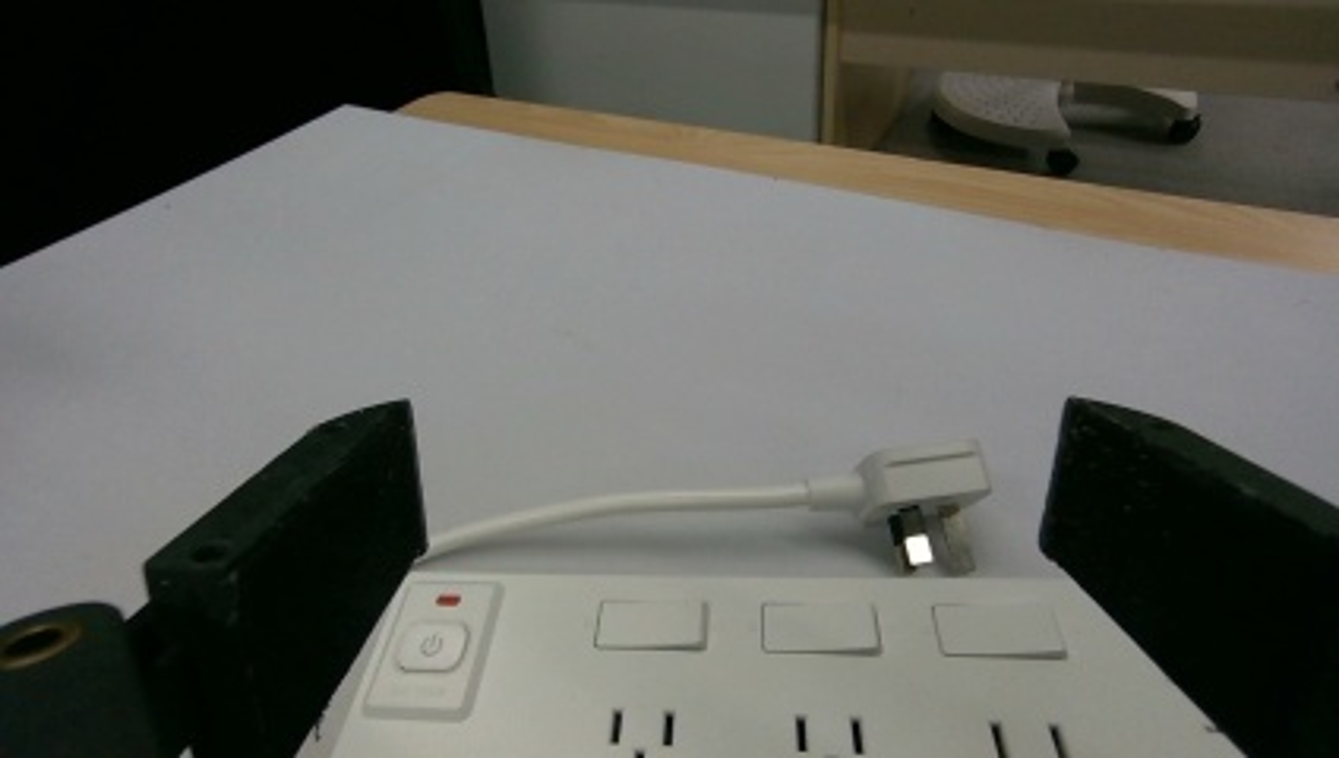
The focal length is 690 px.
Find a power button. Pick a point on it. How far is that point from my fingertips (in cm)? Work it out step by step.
Where the fingertips would meet: pixel (722, 418), depth ≈ 11.2 cm
Power button: pixel (434, 639), depth ≈ 18.3 cm
Forward = object depth - fingertip depth = 18.3 - 11.2 = 7.1 cm
Right of the fingertips ≈ -7.1 cm
Down from the fingertips ≈ 6.3 cm
Total distance = √(forward² + right² + down²) = √(7.1² + (-7.1)² + 6.3²) = 11.9 cm
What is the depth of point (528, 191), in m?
0.436
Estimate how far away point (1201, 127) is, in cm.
160.8
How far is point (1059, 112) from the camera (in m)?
1.567
